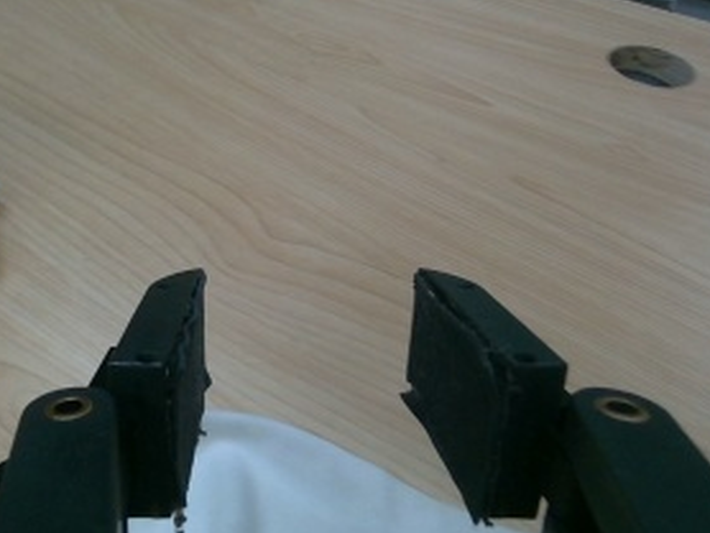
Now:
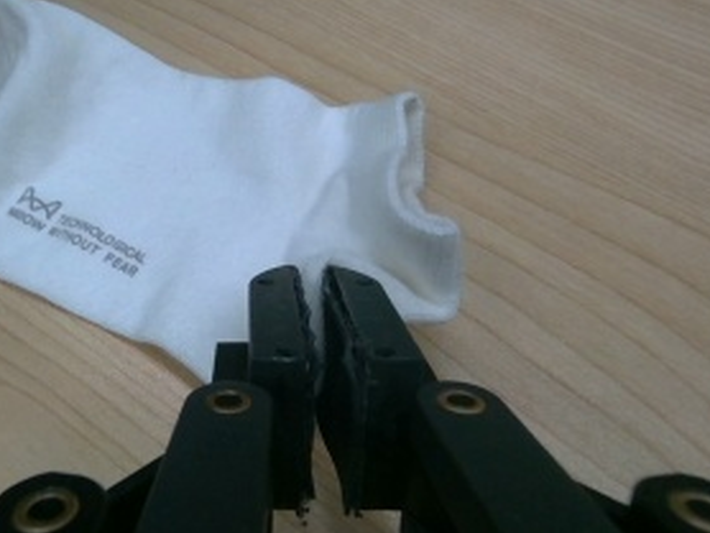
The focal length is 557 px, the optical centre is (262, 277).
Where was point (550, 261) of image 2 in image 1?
[155, 190]
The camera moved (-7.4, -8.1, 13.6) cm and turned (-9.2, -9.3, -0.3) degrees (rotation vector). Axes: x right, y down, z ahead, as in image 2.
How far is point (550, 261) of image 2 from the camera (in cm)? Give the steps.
Match in image 1: (155, 190)
Lens distortion: small
Corrected for the turn = (155, 190) rotated by (9.2, 9.3, 0.3) degrees = (245, 97)
Shift in x = 245 - 550 = -305 px
Pixels from centre = 245 - 262 = -17 px
Depth = (focal length · move right - pixels from centre · move ahead) / shift = (557 · (-7.4) - (-17) · 13.6) / (-305) = (-4121.8 - (-231.2)) / (-305) = -3890.6 / (-305) = 12.8 cm
